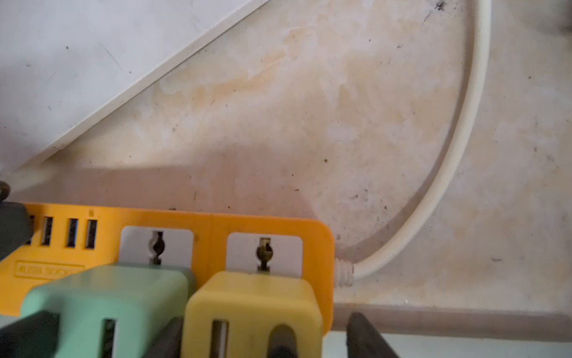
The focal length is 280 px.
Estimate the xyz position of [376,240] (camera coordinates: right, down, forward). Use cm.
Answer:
(4.9, 3.2, 16.0)

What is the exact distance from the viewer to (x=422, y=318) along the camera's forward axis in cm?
15.5

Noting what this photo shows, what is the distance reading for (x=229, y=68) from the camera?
0.556 feet

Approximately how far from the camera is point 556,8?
7.17 inches

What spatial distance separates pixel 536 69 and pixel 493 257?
10.5 cm

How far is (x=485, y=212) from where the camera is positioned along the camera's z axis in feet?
0.54

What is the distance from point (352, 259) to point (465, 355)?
0.06 meters

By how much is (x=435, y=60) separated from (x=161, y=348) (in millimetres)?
192

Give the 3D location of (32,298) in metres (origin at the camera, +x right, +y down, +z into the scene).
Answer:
(-0.077, 0.034, 0.079)

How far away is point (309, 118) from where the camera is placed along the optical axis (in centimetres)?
16.8

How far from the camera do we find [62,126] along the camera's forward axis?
0.15 meters

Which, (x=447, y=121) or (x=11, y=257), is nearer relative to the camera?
(x=11, y=257)

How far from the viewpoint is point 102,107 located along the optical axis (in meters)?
0.15

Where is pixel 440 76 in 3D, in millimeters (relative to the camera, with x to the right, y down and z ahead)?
(90, -56, 174)

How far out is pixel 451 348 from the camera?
0.463 ft

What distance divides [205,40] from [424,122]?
0.441 feet

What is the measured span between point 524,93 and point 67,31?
0.27 m

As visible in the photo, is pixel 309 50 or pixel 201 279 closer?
pixel 201 279

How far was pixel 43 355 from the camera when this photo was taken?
0.07 metres

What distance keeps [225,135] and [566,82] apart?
199 mm
